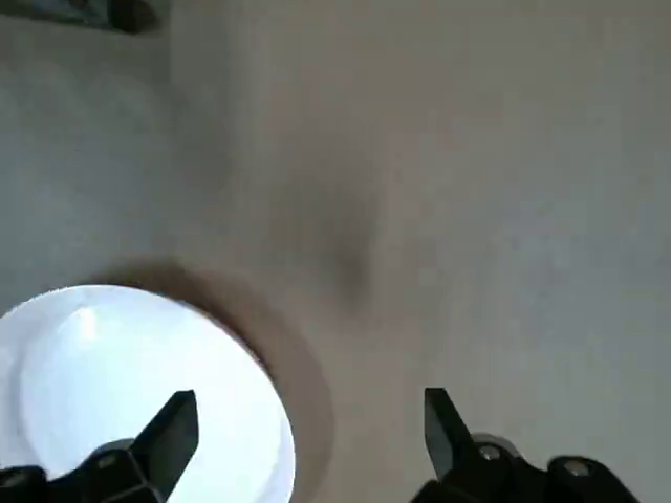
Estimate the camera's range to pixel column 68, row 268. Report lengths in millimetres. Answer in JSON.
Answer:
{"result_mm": 220}
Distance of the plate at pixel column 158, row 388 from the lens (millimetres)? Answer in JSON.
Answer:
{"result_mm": 231}
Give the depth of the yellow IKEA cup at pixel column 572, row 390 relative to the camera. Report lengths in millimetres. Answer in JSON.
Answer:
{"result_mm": null}
